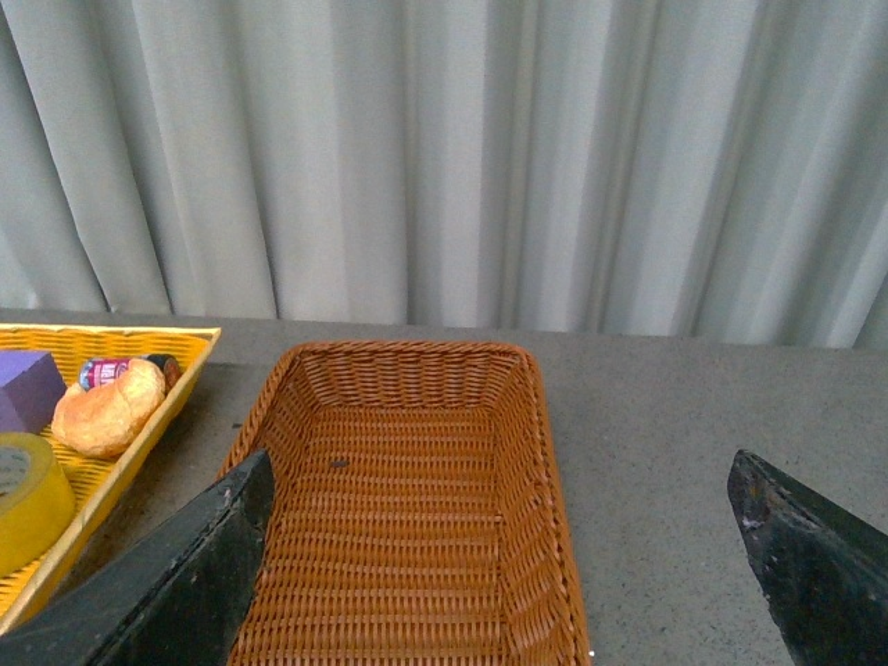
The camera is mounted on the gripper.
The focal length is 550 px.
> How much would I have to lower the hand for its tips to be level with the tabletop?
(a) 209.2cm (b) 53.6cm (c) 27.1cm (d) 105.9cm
c
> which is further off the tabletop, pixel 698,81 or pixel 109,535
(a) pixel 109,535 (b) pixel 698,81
b
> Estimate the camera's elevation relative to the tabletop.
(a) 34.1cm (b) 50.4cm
a
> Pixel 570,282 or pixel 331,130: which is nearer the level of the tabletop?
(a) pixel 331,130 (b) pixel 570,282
b
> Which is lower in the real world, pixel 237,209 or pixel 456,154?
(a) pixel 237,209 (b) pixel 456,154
a
